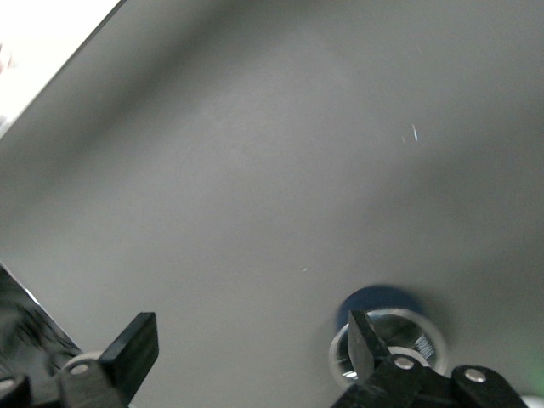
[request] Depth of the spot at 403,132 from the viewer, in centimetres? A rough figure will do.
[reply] 50
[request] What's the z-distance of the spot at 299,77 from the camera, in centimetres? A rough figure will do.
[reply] 50
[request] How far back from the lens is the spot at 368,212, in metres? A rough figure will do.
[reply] 0.54
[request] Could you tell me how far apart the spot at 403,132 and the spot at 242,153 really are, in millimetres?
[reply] 255
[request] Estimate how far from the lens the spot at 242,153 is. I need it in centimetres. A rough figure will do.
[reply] 55
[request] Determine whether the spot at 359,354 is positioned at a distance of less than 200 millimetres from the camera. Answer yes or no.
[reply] yes
